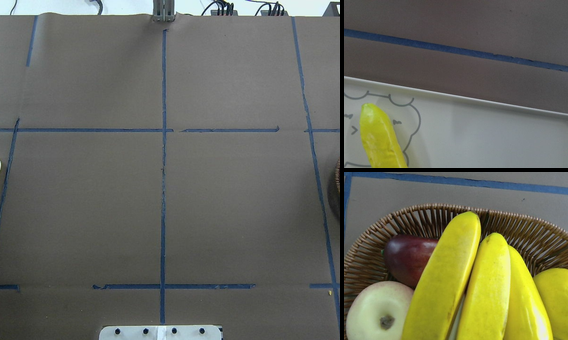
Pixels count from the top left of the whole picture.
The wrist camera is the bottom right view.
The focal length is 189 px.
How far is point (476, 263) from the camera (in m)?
0.17
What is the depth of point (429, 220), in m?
0.23
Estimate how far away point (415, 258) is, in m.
0.19
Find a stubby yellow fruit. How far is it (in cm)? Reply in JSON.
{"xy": [559, 302], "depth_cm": 18.4}
